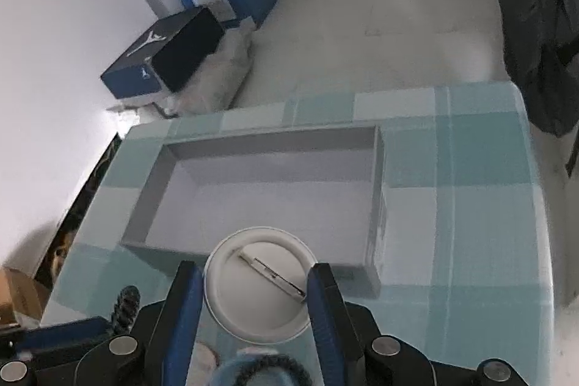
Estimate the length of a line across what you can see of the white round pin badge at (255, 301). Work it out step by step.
True span ≈ 4.1 cm
Opposite edges: (250, 344), (264, 227)
Apparent span = √((264 − 250)² + (344 − 227)²) = 118 px
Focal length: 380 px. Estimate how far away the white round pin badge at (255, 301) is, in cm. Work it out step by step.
Depth = focal length × true span / apparent span = 380 × 4.1 / 118 = 13.2 cm
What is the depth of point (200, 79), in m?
1.079
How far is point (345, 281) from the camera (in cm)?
20.7
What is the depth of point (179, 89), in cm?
107.0
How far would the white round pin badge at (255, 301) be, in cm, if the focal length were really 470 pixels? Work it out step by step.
Depth = focal length × true span / apparent span = 470 × 4.1 / 118 = 16.3 cm
